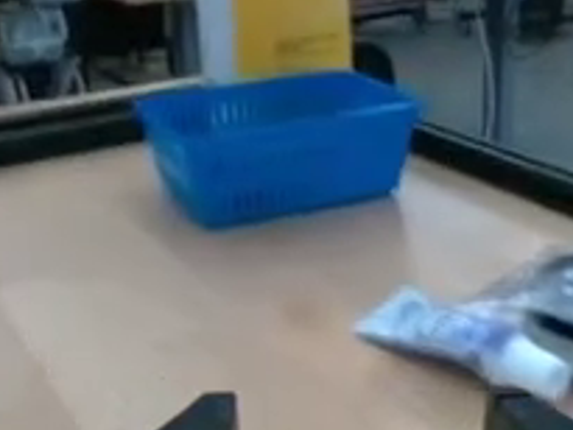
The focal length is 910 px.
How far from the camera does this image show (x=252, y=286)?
43.8 cm

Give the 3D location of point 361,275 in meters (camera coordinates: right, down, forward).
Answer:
(0.037, 0.030, 0.447)

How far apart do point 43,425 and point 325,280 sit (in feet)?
0.53

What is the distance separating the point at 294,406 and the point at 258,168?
0.18 metres

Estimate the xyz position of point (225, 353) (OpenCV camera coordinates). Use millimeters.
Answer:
(-26, 59, 379)

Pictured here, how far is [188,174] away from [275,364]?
0.16 m

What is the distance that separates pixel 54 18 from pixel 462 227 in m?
1.84

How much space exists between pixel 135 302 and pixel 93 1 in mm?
1997

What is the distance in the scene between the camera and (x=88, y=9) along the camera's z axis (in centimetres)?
228.5

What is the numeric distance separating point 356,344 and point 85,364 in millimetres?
114

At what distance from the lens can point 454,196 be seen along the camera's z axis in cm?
54.5

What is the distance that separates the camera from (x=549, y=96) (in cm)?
390.4

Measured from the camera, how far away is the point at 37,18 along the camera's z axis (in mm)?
2155

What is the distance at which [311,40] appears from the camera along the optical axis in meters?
0.61

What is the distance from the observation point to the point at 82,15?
2.26 meters

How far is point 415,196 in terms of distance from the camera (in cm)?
54.7

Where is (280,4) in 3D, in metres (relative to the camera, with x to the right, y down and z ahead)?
(-0.004, -0.137, 0.599)

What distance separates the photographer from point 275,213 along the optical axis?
0.52m
